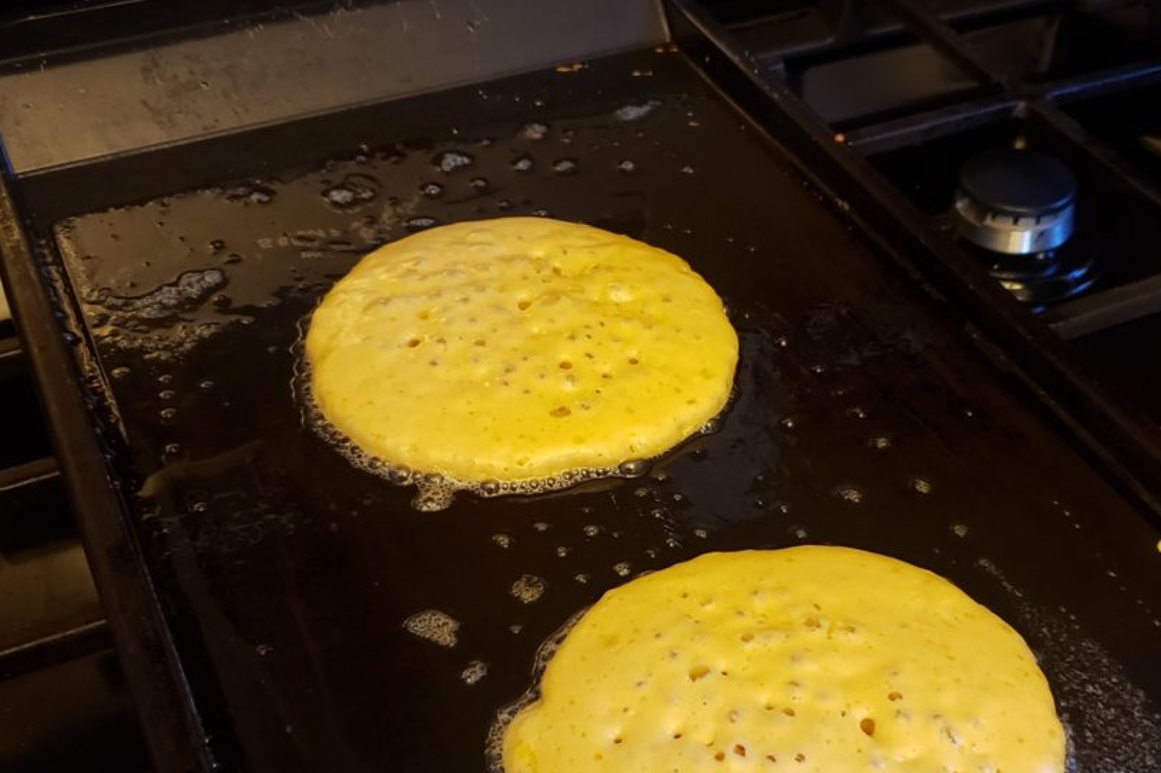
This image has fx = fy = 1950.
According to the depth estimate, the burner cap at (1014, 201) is 64.4 cm from the camera.
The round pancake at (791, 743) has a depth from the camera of 48.6 cm.
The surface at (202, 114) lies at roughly 67.6 cm from the camera.
